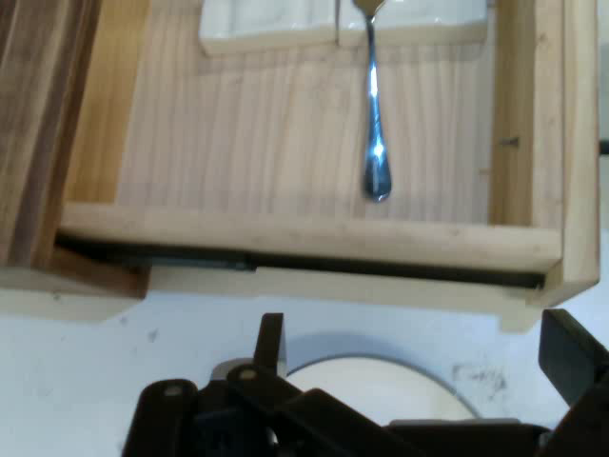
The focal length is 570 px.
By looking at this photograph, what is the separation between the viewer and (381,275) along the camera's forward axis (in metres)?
0.363

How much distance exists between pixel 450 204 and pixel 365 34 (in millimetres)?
138

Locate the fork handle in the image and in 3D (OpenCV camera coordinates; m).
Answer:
(373, 143), at (0.049, -0.061, 0.411)

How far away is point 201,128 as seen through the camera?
1.457 feet

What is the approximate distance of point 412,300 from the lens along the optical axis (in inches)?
16.09

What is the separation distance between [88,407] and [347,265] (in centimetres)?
22.9

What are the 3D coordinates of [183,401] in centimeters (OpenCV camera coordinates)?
(-2.5, 3.5, 11.7)

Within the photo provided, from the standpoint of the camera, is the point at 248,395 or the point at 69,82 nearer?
the point at 248,395

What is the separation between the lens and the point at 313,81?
43.5 centimetres

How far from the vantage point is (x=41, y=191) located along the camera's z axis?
0.333 metres

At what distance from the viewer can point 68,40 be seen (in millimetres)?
351

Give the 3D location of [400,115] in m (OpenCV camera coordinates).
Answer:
(0.069, -0.081, 0.416)

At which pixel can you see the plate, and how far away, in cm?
[381, 386], 38.9 cm

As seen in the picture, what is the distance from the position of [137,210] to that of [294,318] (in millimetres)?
143

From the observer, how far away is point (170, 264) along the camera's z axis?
0.381m

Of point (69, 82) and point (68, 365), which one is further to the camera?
point (68, 365)

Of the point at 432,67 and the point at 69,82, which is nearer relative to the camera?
the point at 69,82

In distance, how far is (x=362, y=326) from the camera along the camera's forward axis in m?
0.410

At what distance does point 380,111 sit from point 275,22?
104mm
